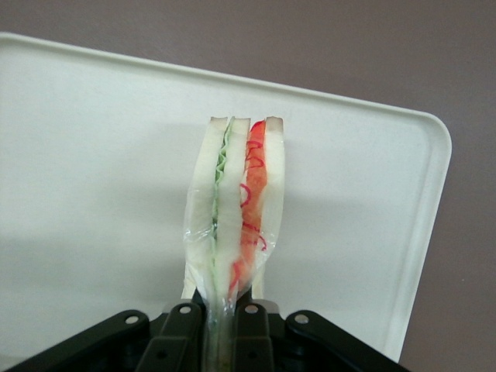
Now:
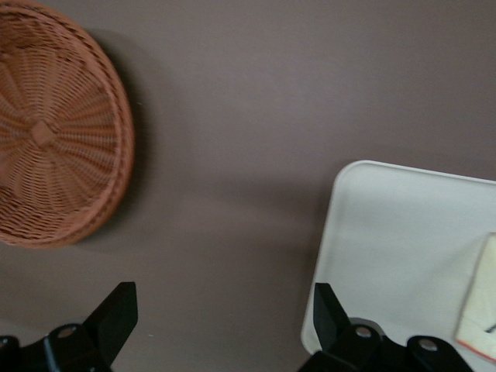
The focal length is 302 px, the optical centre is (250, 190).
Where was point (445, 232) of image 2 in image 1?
[162, 160]
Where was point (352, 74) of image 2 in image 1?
out of view
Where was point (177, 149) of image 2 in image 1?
out of view
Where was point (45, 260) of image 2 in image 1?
out of view
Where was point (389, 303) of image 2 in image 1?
[102, 277]
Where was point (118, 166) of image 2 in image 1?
out of view
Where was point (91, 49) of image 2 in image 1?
out of view
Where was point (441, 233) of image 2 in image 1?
[157, 162]
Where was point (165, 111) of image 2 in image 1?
out of view
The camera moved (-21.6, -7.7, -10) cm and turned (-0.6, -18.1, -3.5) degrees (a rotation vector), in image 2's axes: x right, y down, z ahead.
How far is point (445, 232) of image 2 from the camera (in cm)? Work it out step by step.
Match in image 1: (162, 160)
Lens distortion: small
Corrected for the turn = (162, 160) rotated by (0.6, 18.1, 3.5) degrees = (262, 156)
Parallax in x = 262 - 445 = -183 px
Pixels from centre = 262 - 250 = 12 px
Depth = (focal length * move right - pixels from centre * move ahead) / parallax = (302 * (-21.6) - 12 * (-10)) / (-183) = (-6523.2 - (-120)) / (-183) = -6403.2 / (-183) = 35.0 cm
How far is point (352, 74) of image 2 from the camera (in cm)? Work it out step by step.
Match in image 1: out of view, so can't triangulate
Depth: about 33.5 cm
